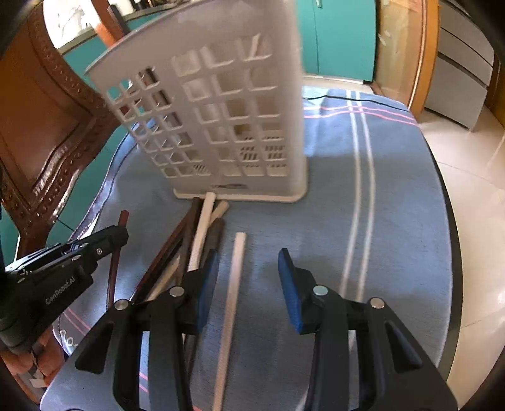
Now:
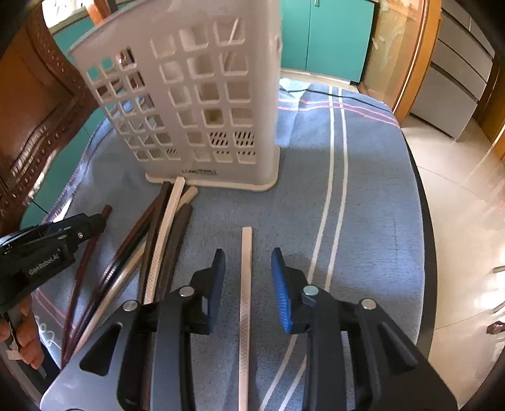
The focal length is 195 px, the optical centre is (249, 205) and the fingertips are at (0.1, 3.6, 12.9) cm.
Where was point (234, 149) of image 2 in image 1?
[264, 163]
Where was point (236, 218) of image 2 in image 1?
[269, 230]
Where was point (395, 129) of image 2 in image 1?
[415, 129]
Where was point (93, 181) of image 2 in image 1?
[119, 199]
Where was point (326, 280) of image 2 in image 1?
[358, 286]
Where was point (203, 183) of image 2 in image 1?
[234, 197]
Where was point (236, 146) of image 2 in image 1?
[265, 159]
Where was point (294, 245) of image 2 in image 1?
[326, 253]
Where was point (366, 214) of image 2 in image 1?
[393, 218]
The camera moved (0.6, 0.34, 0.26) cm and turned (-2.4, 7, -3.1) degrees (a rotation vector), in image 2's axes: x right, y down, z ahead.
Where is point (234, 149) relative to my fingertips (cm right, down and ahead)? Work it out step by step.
Same point in image 1: (264, 163)
Lens distortion: small
With the camera's turn undone = (264, 163) rotated by (2.4, -7, 3.1) degrees = (243, 155)
Parallax in x = 243 - 234 = 9 px, too small to triangulate
Depth by eye ≈ 12.8 cm
Right of the camera = (x - centre x) * depth / focal length = (234 - 249) * 12.8 / 195 = -1.0 cm
Down from the camera = (y - centre y) * depth / focal length = (149 - 205) * 12.8 / 195 = -3.7 cm
From the fingertips = (right, down, depth) - fingertips = (-1.0, -3.7, 12.8) - (0.1, 3.6, 12.9) = (-1.1, -7.3, -0.1) cm
Would the fingertips close on that exact spot? no
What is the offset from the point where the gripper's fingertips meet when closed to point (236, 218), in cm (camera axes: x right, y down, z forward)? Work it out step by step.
Same point in image 1: (269, 230)
Lens distortion: small
With the camera's turn undone = (269, 230) rotated by (2.4, -7, 3.1) degrees = (244, 222)
Parallax in x = 244 - 236 = 8 px, too small to triangulate
Depth by eye ≈ 15.1 cm
Right of the camera = (x - centre x) * depth / focal length = (236 - 249) * 15.1 / 195 = -1.0 cm
Down from the camera = (y - centre y) * depth / focal length = (218 - 205) * 15.1 / 195 = 1.0 cm
From the fingertips = (right, down, depth) - fingertips = (-1.0, 1.0, 15.1) - (0.1, 3.6, 12.9) = (-1.1, -2.6, 2.2) cm
Would the fingertips close on that exact spot? no
